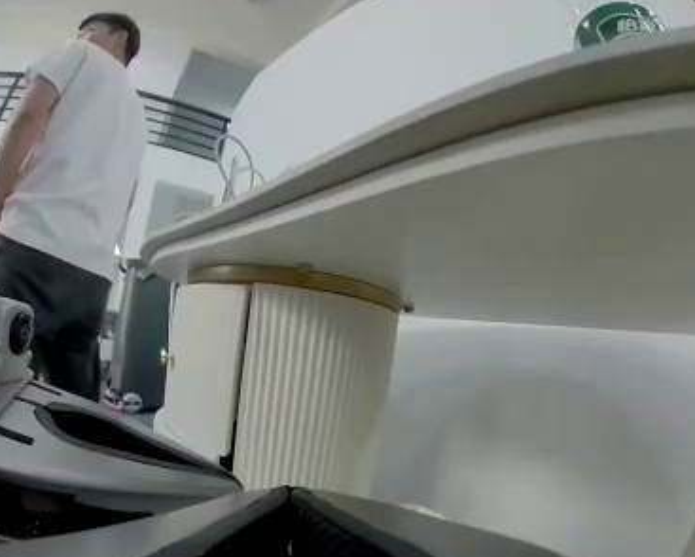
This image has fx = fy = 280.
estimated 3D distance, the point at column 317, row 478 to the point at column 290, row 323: 8.5 in
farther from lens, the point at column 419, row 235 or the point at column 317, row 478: The point at column 317, row 478
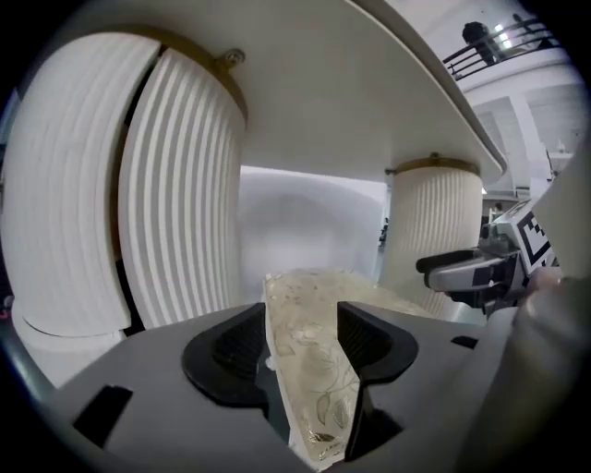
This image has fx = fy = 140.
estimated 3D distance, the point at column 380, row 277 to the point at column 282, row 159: 18.7 in
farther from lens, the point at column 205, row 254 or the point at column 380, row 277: The point at column 380, row 277
